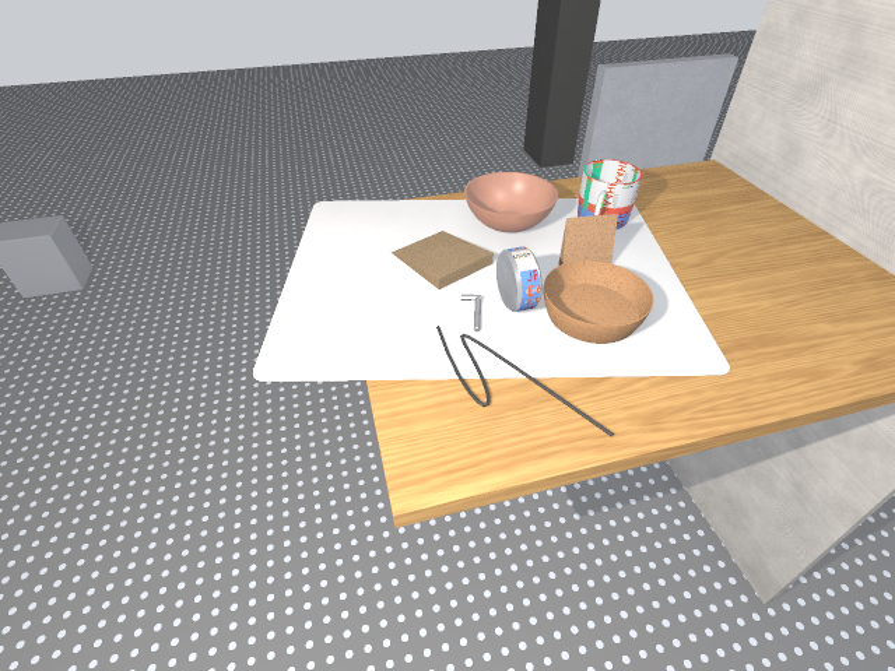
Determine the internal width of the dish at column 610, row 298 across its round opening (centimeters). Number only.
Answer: 14.0
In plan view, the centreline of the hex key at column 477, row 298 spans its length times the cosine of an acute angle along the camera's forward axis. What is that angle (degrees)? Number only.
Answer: 4
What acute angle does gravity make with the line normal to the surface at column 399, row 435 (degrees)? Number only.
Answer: 0
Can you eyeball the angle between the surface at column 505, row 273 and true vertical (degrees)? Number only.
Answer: 0
